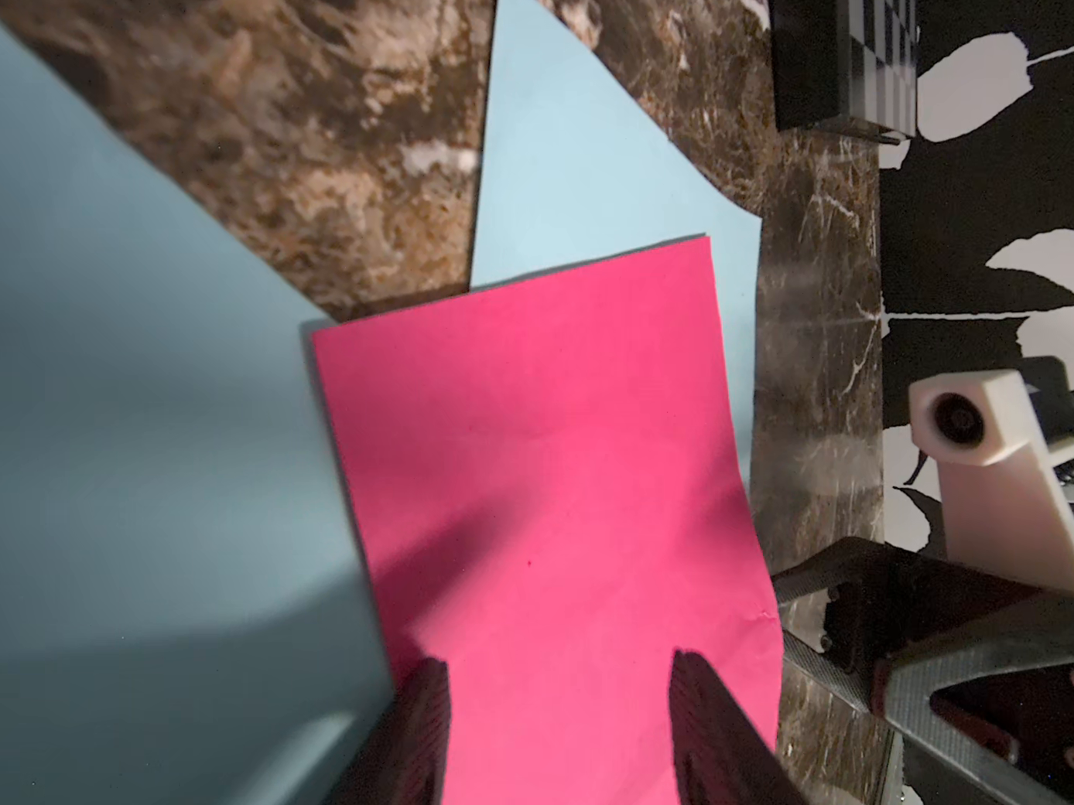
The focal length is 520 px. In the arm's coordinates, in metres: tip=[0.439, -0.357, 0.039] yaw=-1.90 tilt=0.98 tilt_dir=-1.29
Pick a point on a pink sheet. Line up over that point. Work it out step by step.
Pink sheet: pixel (531, 406)
Spot straight below the gripper: (491, 649)
Offset right in the image: about 0.012 m
Offset up in the image: about 0.046 m
Image right, in the arm's axes = (cos(yaw), sin(yaw)) = (cos(-1.90), sin(-1.90)) = (-0.323, -0.946)
Image up, in the arm's axes = (-sin(yaw), cos(yaw)) = (0.946, -0.323)
Move = offset right * image right + offset up * image up = 0.012 * (-0.323, -0.946) + 0.046 * (0.946, -0.323) = (0.040, -0.026) m
Goal = tip + move = (0.439, -0.357) + (0.040, -0.026) = (0.479, -0.383) m
Length of the move = sqrt(0.040^2 + (-0.026)^2) = 0.048 m
Already lined up (within 0.02 m)? 0.048 >= 0.02, so no
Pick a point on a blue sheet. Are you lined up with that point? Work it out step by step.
Blue sheet: pixel (593, 190)
Spot straight below the gripper: (491, 649)
Offset right in the image: about 0.034 m
Offset up in the image: about 0.097 m
Image right, in the arm's axes = (cos(yaw), sin(yaw)) = (cos(-1.90), sin(-1.90)) = (-0.323, -0.946)
Image up, in the arm's axes = (-sin(yaw), cos(yaw)) = (0.946, -0.323)
Move = offset right * image right + offset up * image up = 0.034 * (-0.323, -0.946) + 0.097 * (0.946, -0.323) = (0.081, -0.063) m
Goal = tip + move = (0.439, -0.357) + (0.081, -0.063) = (0.520, -0.420) m
Length of the move = sqrt(0.081^2 + (-0.063)^2) = 0.103 m
Lined up (within 0.02 m)? 0.103 >= 0.02, so no
